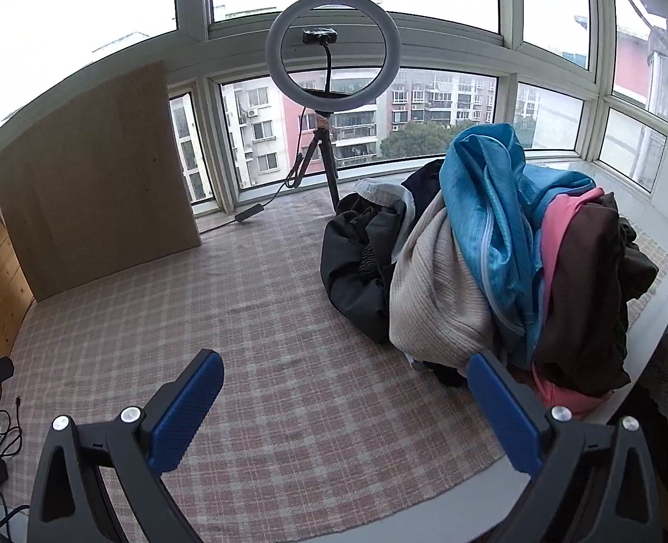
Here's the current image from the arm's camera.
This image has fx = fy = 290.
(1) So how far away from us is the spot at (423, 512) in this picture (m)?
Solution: 0.241 m
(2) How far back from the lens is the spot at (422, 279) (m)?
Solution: 0.293 m
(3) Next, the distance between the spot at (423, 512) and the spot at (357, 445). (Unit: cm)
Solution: 11.9 cm
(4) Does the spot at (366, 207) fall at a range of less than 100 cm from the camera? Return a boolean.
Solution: true
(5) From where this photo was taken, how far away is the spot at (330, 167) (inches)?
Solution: 24.2 in
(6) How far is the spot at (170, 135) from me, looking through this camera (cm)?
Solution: 45.8 cm
